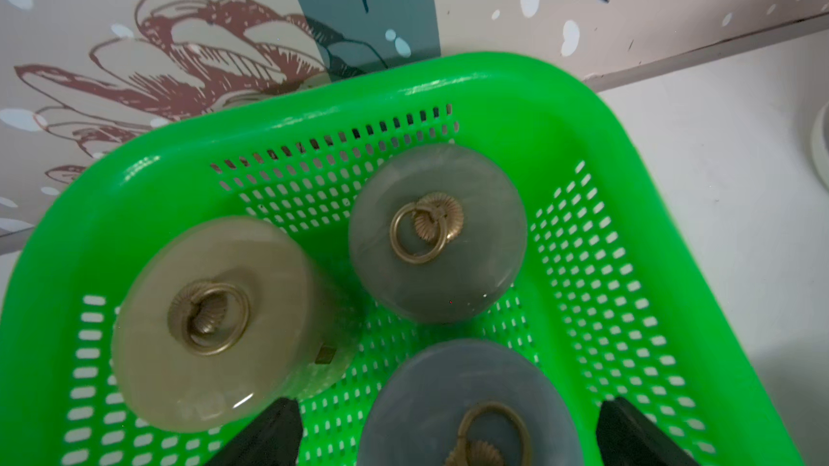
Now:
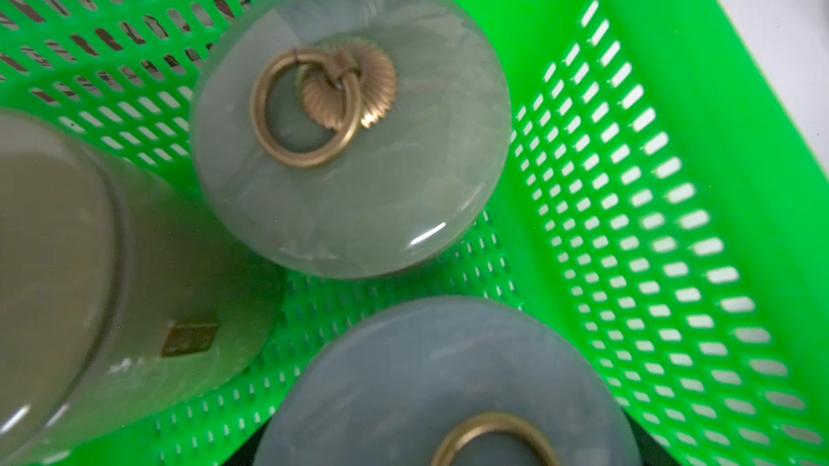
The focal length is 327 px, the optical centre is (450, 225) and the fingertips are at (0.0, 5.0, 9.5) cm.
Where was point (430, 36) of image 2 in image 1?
[482, 194]
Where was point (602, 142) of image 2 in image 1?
[590, 244]
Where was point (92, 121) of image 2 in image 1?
[263, 209]
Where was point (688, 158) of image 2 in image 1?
[636, 266]
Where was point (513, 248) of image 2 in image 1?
[531, 308]
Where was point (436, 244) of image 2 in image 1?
[480, 304]
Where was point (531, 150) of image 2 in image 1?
[545, 239]
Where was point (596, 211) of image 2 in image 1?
[588, 289]
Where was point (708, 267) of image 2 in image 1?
[651, 335]
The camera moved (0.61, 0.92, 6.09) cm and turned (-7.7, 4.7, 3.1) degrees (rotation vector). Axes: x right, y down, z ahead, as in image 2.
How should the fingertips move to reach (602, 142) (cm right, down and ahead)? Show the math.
Same point in image 1: (590, 244)
Lens distortion: small, but non-square pixels can throw off triangulation
Estimated depth ≈ 10.6 cm
Right of the camera = (x - centre x) × depth / focal length = (602 - 450) × 10.6 / 327 = 4.9 cm
Down from the camera = (y - centre y) × depth / focal length = (142 - 225) × 10.6 / 327 = -2.7 cm
From the fingertips = (right, down, depth) - fingertips = (4.9, -2.7, 10.6) - (0.0, 5.0, 9.5) = (4.9, -7.7, 1.1) cm
Between the fingers? no
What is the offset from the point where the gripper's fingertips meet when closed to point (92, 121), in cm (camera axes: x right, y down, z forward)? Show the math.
Same point in image 1: (263, 209)
Lens distortion: small
Corrected for the turn = (263, 209) rotated by (7.7, -4.7, -3.1) degrees = (221, 174)
Parallax in x = 221 - 92 = 129 px
Pixels from centre = 221 - 450 = -229 px
Depth = (focal length × move right - pixels from centre × move ahead) / parallax = (327 × 0.61 - (-229) × 6.09) / 129 = (199.47 - (-1394.61)) / 129 = 1594.08 / 129 = 12.4 cm
Right of the camera ≈ -13.6 cm
Down from the camera ≈ -3.7 cm
From the fingertips = (right, down, depth) - fingertips = (-13.6, -3.7, 12.4) - (0.0, 5.0, 9.5) = (-13.6, -8.7, 2.9) cm
Between the fingers? no
